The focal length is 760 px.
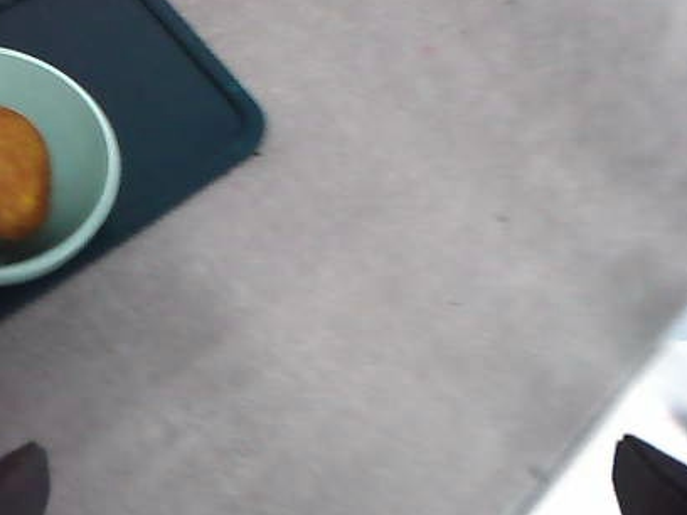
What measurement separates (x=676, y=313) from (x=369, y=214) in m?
0.22

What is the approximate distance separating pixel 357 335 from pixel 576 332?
0.15 m

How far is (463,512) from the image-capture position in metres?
0.41

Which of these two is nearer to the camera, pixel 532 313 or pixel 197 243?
pixel 197 243

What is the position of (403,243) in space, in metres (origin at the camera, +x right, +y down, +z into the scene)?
(0.037, -0.009, 0.471)

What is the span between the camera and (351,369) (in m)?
0.43

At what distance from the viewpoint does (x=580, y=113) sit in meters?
0.56

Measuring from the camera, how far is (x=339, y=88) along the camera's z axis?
1.651 ft

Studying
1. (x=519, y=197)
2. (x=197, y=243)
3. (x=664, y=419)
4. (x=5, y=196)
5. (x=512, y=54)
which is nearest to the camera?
(x=5, y=196)

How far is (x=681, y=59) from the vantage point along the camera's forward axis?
0.61m

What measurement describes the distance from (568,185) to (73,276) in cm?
32.8

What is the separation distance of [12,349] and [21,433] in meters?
0.04

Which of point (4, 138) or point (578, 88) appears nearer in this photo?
point (4, 138)

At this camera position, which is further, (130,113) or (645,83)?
(645,83)

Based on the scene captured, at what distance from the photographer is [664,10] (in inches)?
24.87

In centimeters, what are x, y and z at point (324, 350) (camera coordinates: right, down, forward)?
(-1.1, 5.3, 42.7)

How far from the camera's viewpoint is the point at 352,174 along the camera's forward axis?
48.0 cm

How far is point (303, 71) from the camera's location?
1.642 ft

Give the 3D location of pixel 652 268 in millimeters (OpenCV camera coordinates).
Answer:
(209, 8, 522)

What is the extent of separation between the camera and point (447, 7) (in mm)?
561

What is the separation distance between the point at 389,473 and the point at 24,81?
28.0cm

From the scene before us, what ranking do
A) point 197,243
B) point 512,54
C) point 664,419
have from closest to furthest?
point 197,243, point 664,419, point 512,54

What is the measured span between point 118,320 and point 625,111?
395 mm
